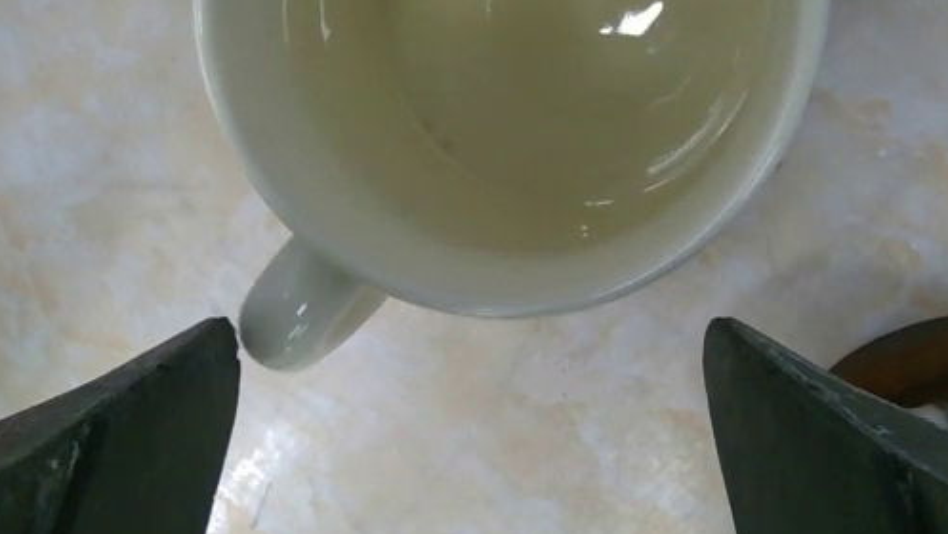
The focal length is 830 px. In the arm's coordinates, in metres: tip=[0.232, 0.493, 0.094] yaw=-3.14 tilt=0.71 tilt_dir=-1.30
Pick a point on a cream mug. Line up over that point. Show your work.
Cream mug: pixel (370, 248)
Where the gripper would land: (537, 241)
Offset right in the picture ≈ -0.012 m
Offset up in the picture ≈ 0.018 m
Picture right, in the arm's axes = (cos(yaw), sin(yaw)) = (cos(-3.14), sin(-3.14)) = (-1.000, -0.002)
Picture up, in the arm's axes = (-sin(yaw), cos(yaw)) = (0.002, -1.000)
Move = offset right × picture right + offset up × picture up = -0.012 × (-1.000, -0.002) + 0.018 × (0.002, -1.000) = (0.012, -0.018) m
Target = tip + move = (0.232, 0.493) + (0.012, -0.018) = (0.244, 0.475) m
Length of the move = √(0.012² + (-0.018)²) = 0.022 m
Lined up already (within 0.02 m)? 0.022 ≥ 0.02, so no
